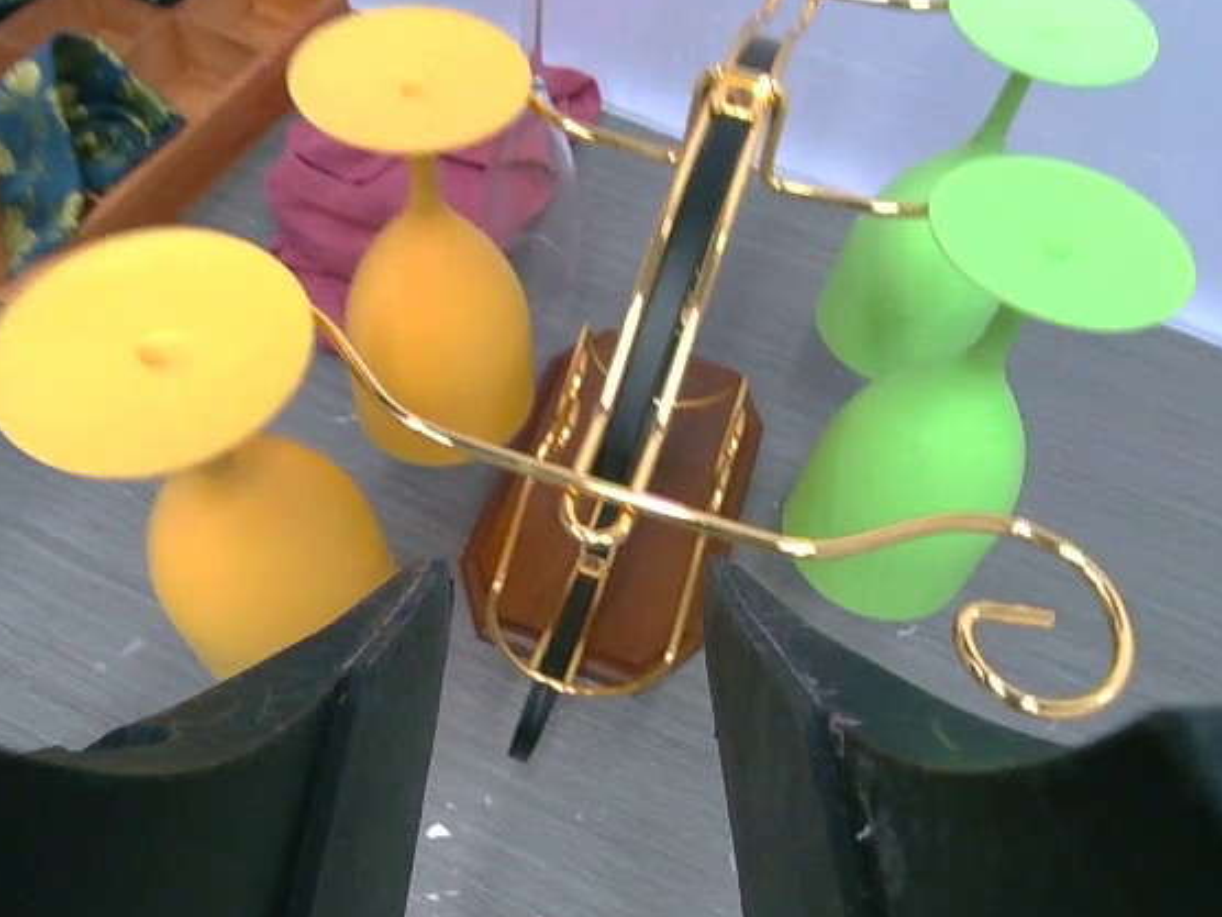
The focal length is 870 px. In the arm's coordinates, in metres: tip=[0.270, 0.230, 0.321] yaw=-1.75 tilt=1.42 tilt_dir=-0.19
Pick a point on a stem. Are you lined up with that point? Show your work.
Stem: at (996, 126)
Where the gripper would land if lowered vertically: (534, 847)
Error right in the picture ~ 0.179 m
Error up in the picture ~ 0.246 m
Picture right, in the arm's axes = (cos(yaw), sin(yaw)) = (cos(-1.75), sin(-1.75)) = (-0.178, -0.984)
Picture up, in the arm's axes = (-sin(yaw), cos(yaw)) = (0.984, -0.178)
Move = error right * picture right + error up * picture up = 0.179 * (-0.178, -0.984) + 0.246 * (0.984, -0.178) = (0.210, -0.220) m
Target = tip + move = (0.270, 0.230) + (0.210, -0.220) = (0.480, 0.010) m
Distance to move = sqrt(0.210**2 + (-0.220)**2) = 0.304 m
Lined up (within 0.02 m)? 0.304 >= 0.02, so no
